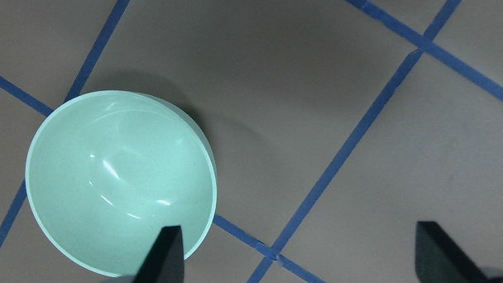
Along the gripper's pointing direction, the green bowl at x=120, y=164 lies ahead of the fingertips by 0.169 metres.
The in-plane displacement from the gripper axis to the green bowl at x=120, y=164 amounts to 0.140 metres left and 0.022 metres down.
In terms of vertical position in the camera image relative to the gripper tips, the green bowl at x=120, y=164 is further up.
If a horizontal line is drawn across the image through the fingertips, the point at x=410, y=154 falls above it.
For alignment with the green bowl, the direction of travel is left.
